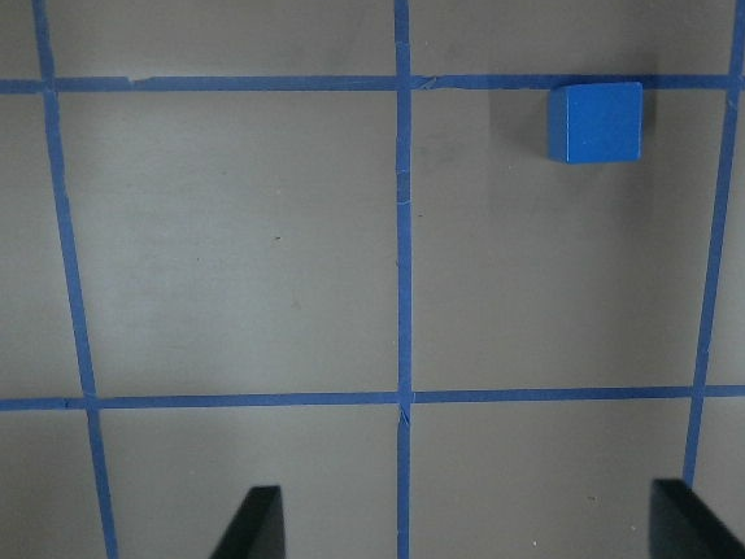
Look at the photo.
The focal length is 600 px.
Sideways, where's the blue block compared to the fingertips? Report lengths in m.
0.101 to the right
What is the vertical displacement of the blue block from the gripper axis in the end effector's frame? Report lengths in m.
0.134 up
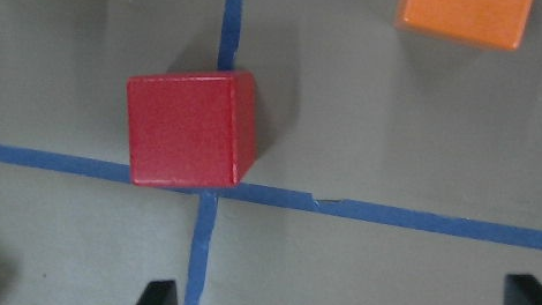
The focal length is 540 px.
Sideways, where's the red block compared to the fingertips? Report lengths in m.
0.058 to the left
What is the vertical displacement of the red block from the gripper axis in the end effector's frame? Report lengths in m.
0.039 up
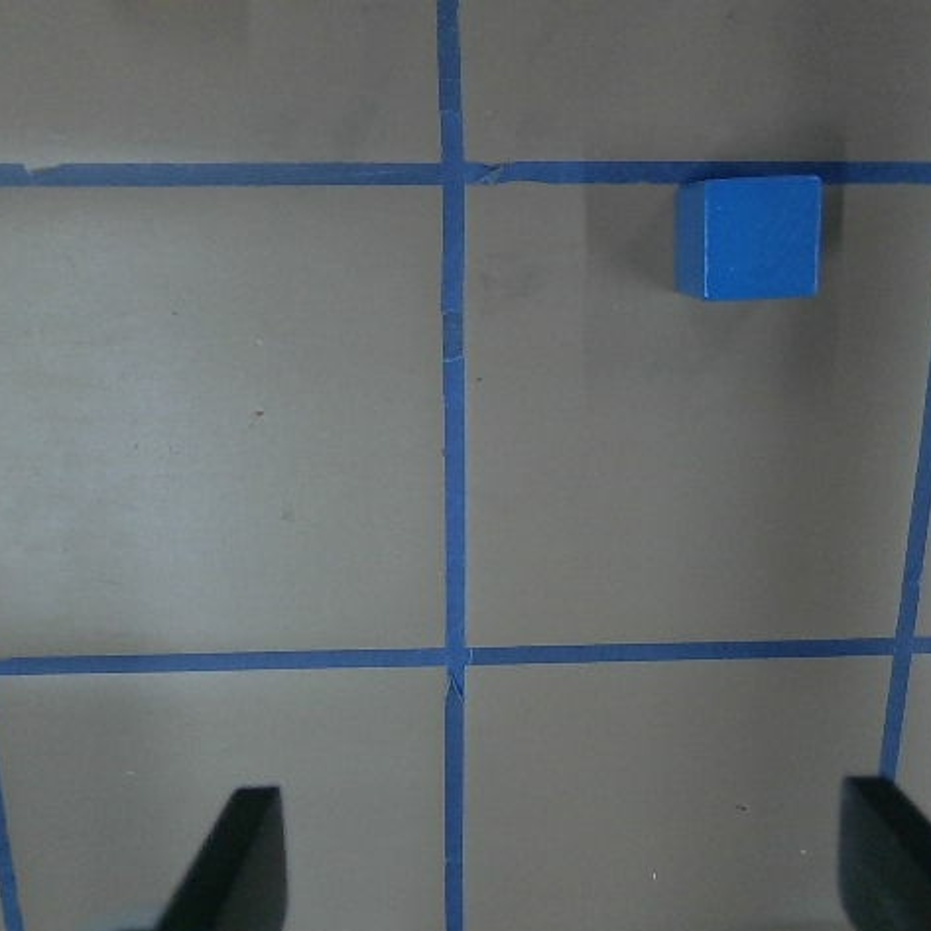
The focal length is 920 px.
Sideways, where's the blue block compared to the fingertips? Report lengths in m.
0.096 to the right
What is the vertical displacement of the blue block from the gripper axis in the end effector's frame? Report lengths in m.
0.133 up
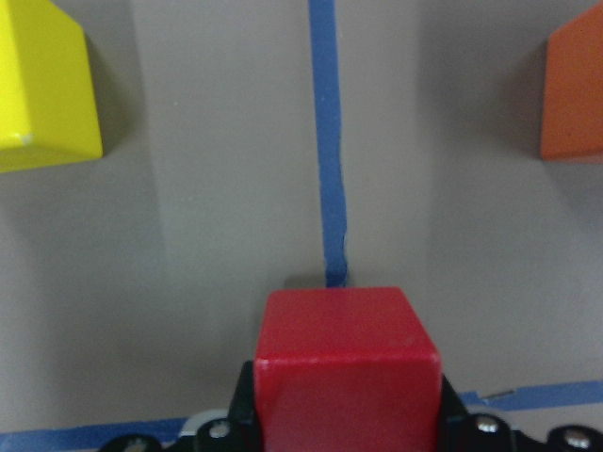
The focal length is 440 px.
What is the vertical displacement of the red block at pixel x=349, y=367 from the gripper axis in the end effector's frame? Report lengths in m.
0.025 up
